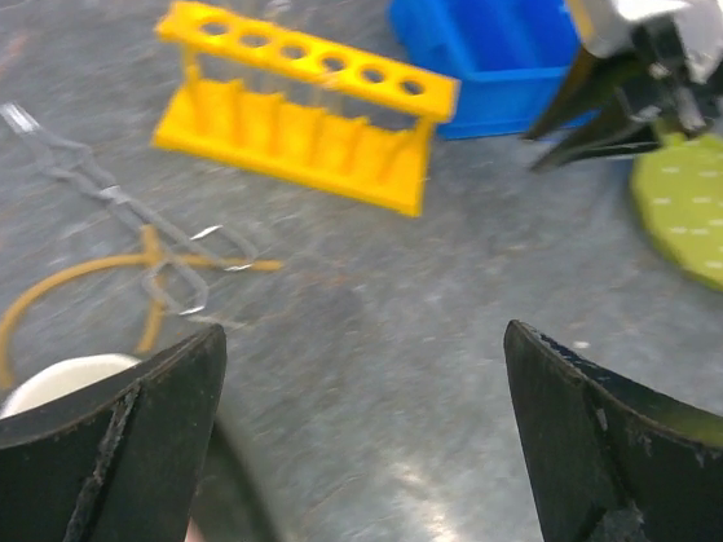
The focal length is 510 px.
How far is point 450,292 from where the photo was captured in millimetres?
428

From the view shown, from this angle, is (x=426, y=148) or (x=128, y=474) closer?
(x=128, y=474)

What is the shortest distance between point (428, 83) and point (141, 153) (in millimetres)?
246

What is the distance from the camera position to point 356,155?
455mm

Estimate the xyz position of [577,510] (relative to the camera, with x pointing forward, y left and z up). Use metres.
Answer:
(0.095, -0.041, -0.046)

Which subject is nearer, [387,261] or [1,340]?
[1,340]

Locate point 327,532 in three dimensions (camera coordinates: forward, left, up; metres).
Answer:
(0.332, 0.022, -0.172)

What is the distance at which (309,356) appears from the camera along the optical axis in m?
0.381

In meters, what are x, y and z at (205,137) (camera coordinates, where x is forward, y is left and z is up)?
(0.432, 0.133, 0.113)

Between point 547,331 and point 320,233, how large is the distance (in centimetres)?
21.1

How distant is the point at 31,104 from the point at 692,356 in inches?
24.29

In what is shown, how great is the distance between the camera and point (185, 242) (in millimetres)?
400

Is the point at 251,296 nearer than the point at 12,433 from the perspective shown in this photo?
No

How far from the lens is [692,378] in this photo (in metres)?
0.435

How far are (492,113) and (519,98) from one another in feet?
0.090

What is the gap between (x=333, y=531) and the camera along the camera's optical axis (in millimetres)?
333

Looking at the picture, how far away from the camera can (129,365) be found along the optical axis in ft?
0.803

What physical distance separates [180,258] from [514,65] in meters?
0.367

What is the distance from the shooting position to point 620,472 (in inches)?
3.12

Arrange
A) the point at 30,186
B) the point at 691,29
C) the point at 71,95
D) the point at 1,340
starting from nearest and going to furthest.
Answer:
the point at 691,29, the point at 1,340, the point at 30,186, the point at 71,95

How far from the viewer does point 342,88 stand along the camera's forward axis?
1.277 feet

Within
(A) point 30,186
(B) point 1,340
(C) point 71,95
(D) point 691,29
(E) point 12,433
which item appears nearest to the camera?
(E) point 12,433

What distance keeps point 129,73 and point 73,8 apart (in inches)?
3.80
